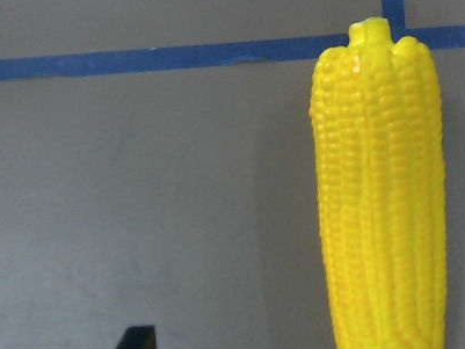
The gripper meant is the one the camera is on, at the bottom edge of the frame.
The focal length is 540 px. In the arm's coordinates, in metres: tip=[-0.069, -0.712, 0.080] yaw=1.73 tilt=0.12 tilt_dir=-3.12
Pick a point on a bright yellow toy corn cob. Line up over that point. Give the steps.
Bright yellow toy corn cob: pixel (376, 120)
Where the gripper would land: (301, 270)
Gap right in the image ≈ 0.025 m
Gap up in the image ≈ 0.065 m
Image right, in the arm's axes = (cos(yaw), sin(yaw)) = (cos(1.73), sin(1.73)) = (-0.159, 0.987)
Image up, in the arm's axes = (-sin(yaw), cos(yaw)) = (-0.987, -0.159)
Move = gap right × image right + gap up × image up = 0.025 × (-0.159, 0.987) + 0.065 × (-0.987, -0.159) = (-0.068, 0.014) m
Goal = tip + move = (-0.069, -0.712) + (-0.068, 0.014) = (-0.137, -0.698) m
Length of the move = √((-0.068)² + 0.014²) = 0.069 m
Lined up to begin with (within 0.02 m)? 0.069 ≥ 0.02, so no
